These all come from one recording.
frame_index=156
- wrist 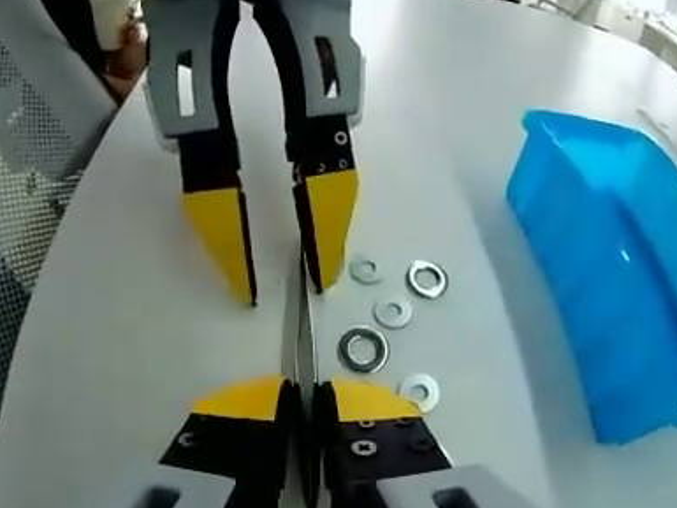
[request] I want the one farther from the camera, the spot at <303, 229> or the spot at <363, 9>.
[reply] The spot at <363, 9>.
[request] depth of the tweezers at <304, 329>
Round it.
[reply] 14 cm.
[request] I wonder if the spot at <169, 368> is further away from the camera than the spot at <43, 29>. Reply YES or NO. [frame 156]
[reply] NO.
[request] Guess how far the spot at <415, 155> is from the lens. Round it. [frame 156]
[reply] 22 cm.
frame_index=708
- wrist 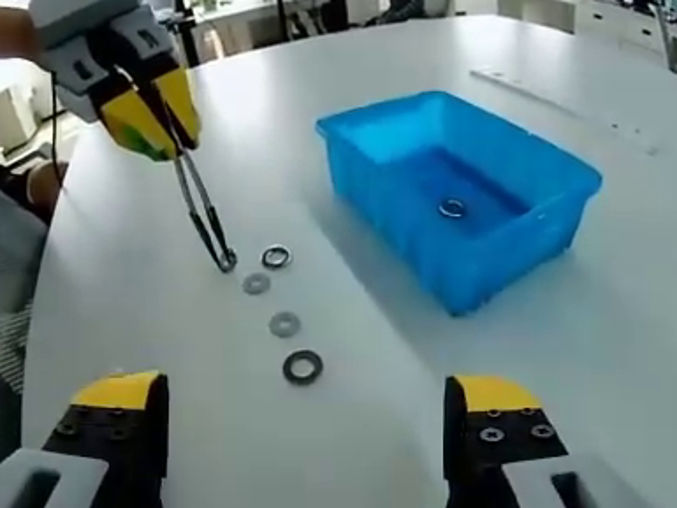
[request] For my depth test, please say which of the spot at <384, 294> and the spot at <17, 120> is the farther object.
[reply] The spot at <17, 120>.
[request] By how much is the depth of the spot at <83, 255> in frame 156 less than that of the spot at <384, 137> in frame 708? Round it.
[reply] 13 cm.
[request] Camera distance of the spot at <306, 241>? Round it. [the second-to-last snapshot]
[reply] 15 cm.
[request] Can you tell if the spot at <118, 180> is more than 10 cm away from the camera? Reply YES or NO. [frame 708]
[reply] YES.
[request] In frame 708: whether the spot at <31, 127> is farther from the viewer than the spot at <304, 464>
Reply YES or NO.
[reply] YES.
